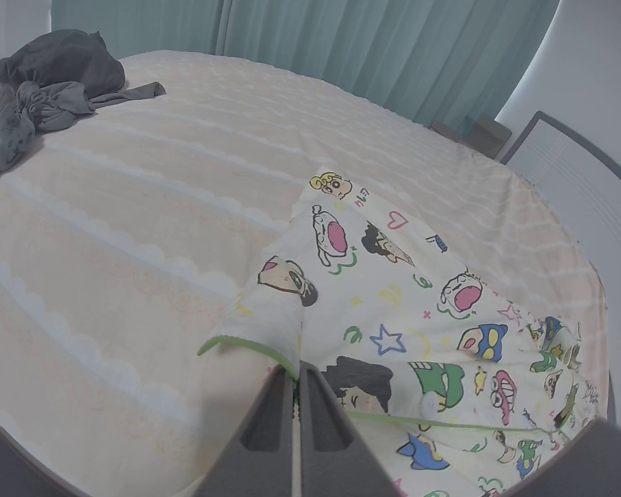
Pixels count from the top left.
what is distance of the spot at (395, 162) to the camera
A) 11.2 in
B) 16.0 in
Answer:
B
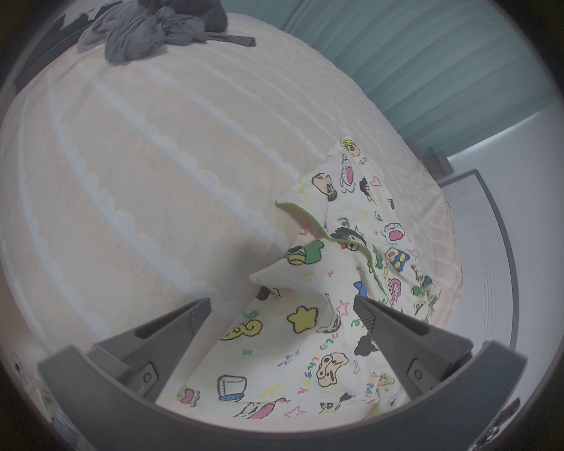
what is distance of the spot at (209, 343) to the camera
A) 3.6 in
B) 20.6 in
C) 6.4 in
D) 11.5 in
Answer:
A
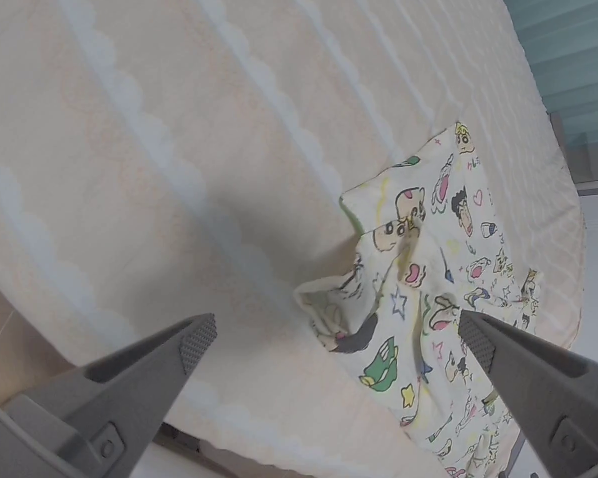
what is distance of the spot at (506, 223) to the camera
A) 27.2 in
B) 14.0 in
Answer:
B
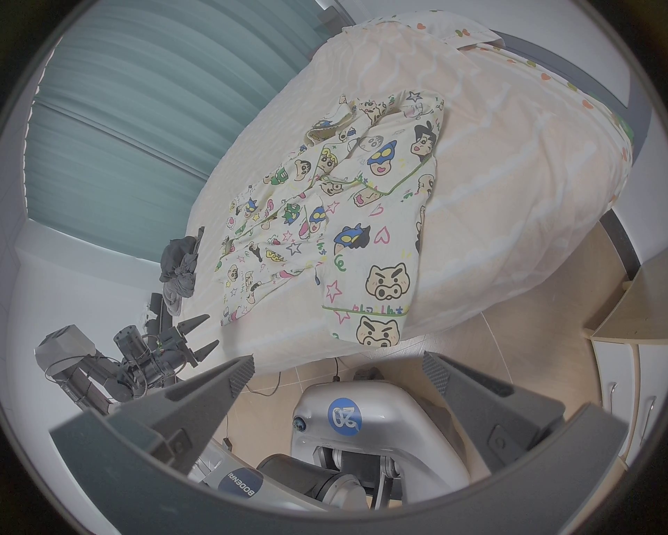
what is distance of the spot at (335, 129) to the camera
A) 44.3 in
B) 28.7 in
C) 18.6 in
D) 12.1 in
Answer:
D
